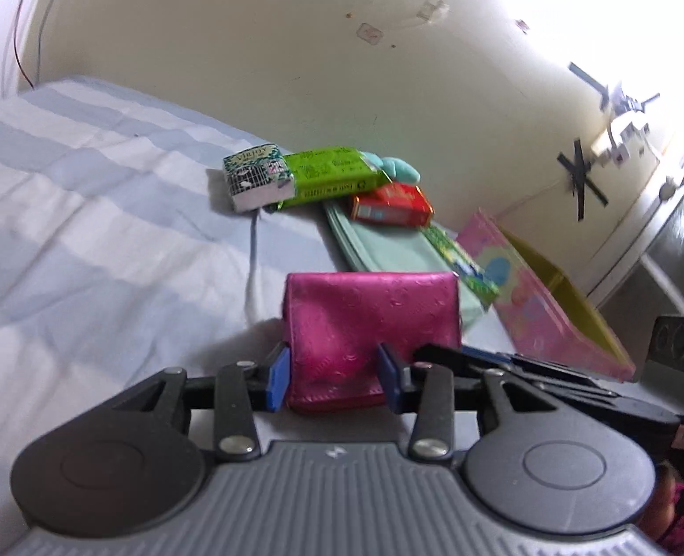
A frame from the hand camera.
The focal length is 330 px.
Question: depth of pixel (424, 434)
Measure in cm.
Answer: 6.6 centimeters

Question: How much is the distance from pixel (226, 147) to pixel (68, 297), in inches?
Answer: 11.1 inches

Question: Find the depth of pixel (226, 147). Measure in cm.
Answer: 35.8 centimeters

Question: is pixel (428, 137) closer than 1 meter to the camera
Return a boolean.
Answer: true

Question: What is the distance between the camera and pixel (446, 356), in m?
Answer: 0.154 meters

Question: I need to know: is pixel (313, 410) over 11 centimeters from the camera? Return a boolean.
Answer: true

